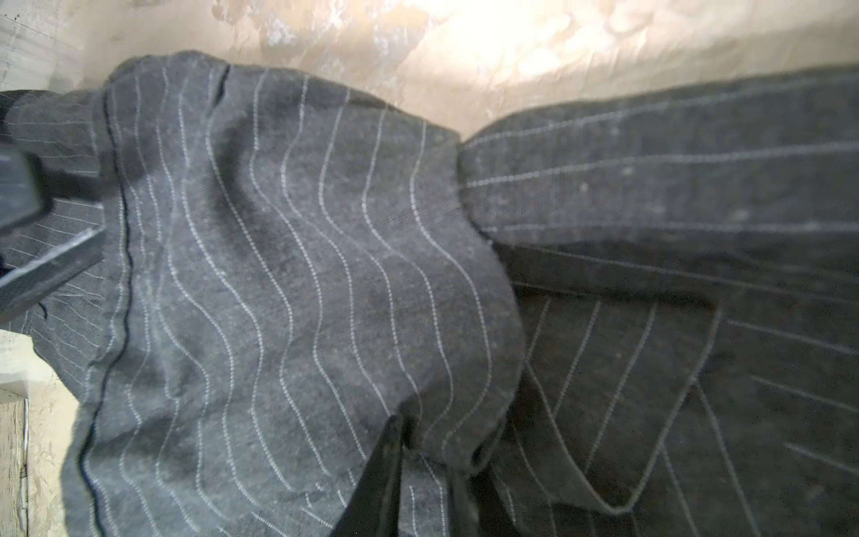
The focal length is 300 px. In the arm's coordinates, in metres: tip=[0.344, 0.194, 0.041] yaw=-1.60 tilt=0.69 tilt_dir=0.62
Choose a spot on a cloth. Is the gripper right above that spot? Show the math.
Cloth: at (302, 279)
Where the gripper would land: (421, 437)
Gap right in the picture ≈ -0.034 m
Gap up in the picture ≈ 0.047 m
Picture right, in the arm's axes = (cos(yaw), sin(yaw)) = (cos(-1.60), sin(-1.60)) = (-0.029, -1.000)
Picture up, in the arm's axes = (-sin(yaw), cos(yaw)) = (1.000, -0.029)
Move = gap right * picture right + gap up * picture up = -0.034 * (-0.029, -1.000) + 0.047 * (1.000, -0.029) = (0.048, 0.033) m
Target = tip + move = (0.344, 0.194) + (0.048, 0.033) = (0.392, 0.227) m
Distance to move = sqrt(0.048^2 + 0.033^2) = 0.058 m
Lined up (within 0.02 m)? 0.058 >= 0.02, so no
